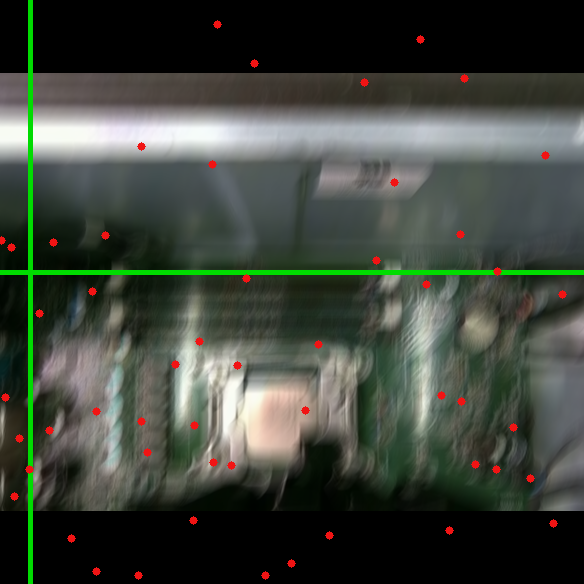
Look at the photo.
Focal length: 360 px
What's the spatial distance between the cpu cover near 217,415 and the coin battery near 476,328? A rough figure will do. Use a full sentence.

A straight line from the cpu cover near 217,415 to the coin battery near 476,328 would be 6 inches long.

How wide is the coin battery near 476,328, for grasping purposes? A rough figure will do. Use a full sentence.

Side to side, the width of the coin battery near 476,328 is about 1 inch.

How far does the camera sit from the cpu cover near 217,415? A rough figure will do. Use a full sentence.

The cpu cover near 217,415 is at a depth of 8 inches.

